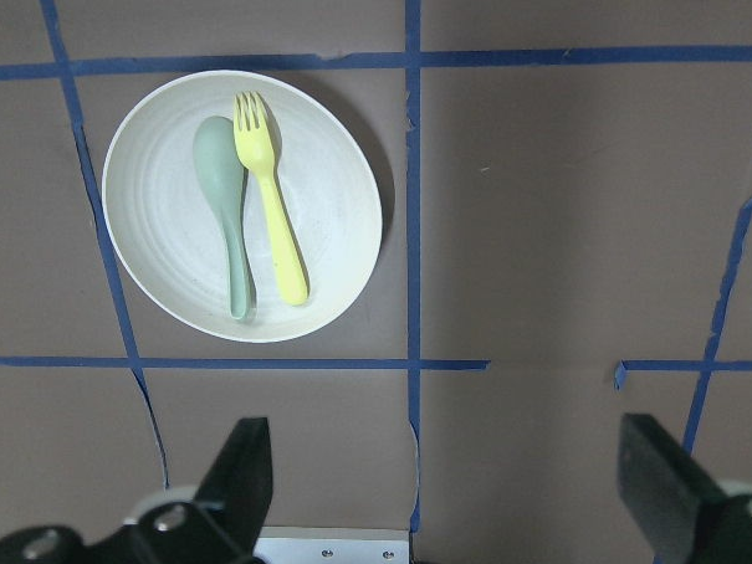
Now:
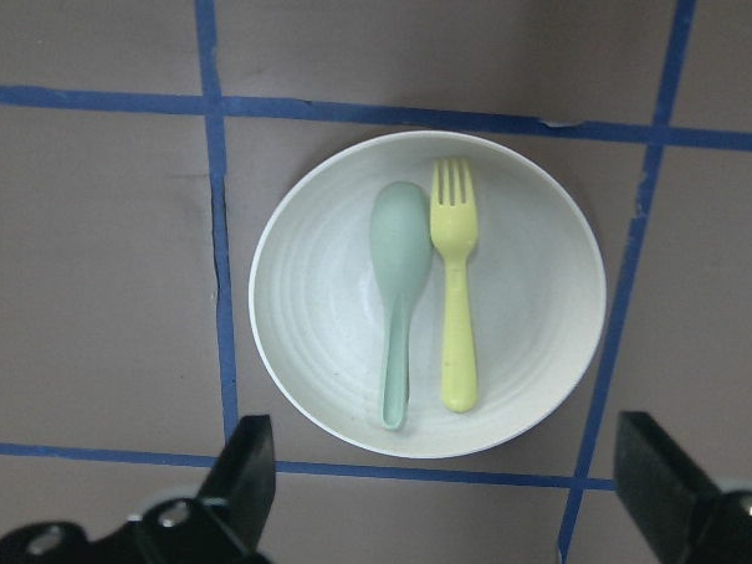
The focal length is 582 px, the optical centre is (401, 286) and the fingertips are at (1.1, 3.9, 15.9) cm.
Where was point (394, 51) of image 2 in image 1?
[190, 12]
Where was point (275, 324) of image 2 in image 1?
[134, 240]
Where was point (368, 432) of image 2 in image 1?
[223, 325]
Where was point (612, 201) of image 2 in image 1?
[387, 118]
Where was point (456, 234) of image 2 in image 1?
[258, 154]
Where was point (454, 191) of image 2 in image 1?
[249, 119]
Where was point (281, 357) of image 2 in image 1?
[143, 267]
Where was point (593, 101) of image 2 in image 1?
[354, 36]
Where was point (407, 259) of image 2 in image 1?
[223, 177]
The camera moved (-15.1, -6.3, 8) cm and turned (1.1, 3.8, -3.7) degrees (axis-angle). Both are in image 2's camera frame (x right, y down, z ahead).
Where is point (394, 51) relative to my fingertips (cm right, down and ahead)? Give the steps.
Same point in image 1: (190, 12)
Lens distortion: small
Corrected for the turn = (190, 12) rotated by (-1.1, -3.8, 3.7) degrees = (166, 4)
Parallax in x = 166 - 394 = -228 px
Pixels from centre = 166 - 401 = -235 px
Depth = (focal length * move right - pixels from centre * move ahead) / parallax = (582 * (-15.1) - (-235) * 8) / (-228) = (-8788.2 - (-1880)) / (-228) = -6908.2 / (-228) = 30.3 cm
Right of the camera = (x - centre x) * depth / focal length = (394 - 401) * 30.3 / 582 = -0.4 cm
Down from the camera = (y - centre y) * depth / focal length = (51 - 286) * 30.3 / 582 = -12.2 cm
Offset = (right, down, depth) - fingertips = (-0.4, -12.2, 30.3) - (1.1, 3.9, 15.9) = (-1.5, -16.1, 14.4) cm
Between the fingers? no
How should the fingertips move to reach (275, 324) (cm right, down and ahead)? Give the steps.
Same point in image 1: (134, 240)
Lens distortion: small
Corrected for the turn = (134, 240) rotated by (-1.1, -3.8, 3.7) degrees = (90, 231)
Parallax in x = 90 - 275 = -185 px
Pixels from centre = 90 - 401 = -311 px
Depth = (focal length * move right - pixels from centre * move ahead) / parallax = (582 * (-15.1) - (-311) * 8) / (-185) = (-8788.2 - (-2488)) / (-185) = -6300.2 / (-185) = 34.1 cm
Right of the camera = (x - centre x) * depth / focal length = (275 - 401) * 34.1 / 582 = -7.4 cm
Down from the camera = (y - centre y) * depth / focal length = (324 - 286) * 34.1 / 582 = 2.2 cm
Offset = (right, down, depth) - fingertips = (-7.4, 2.2, 34.1) - (1.1, 3.9, 15.9) = (-8.5, -1.7, 18.2) cm
Between the fingers? no
